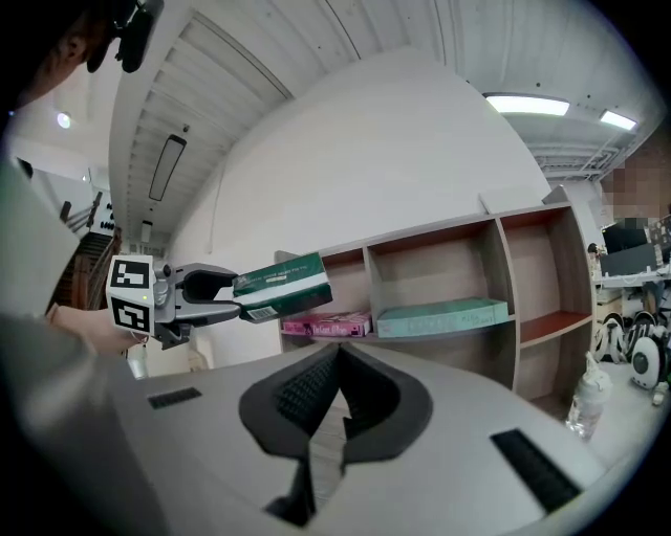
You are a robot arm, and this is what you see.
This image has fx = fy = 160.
Q1. Find the depth of pixel 376,329.
A: 33 centimeters B: 193 centimeters C: 107 centimeters D: 60 centimeters
A1. A

Q2. If I'm looking through this camera, how far away is pixel 468,259?
A: 20 centimeters B: 37 centimeters C: 68 centimeters
A2. B

Q3. Is the camera closer to pixel 291,303 than to pixel 385,198?
A: Yes B: No
A3. A

Q4. Is the pack at pixel 280,285 nearer to the point the photo was taken from than pixel 302,240?
A: Yes B: No
A4. A

Q5. What's the depth of pixel 440,177 in this frame?
A: 42 centimeters B: 68 centimeters C: 26 centimeters
A5. A

Q6. Depth of pixel 438,169 from the viewer?
A: 43 centimeters B: 69 centimeters
A6. A

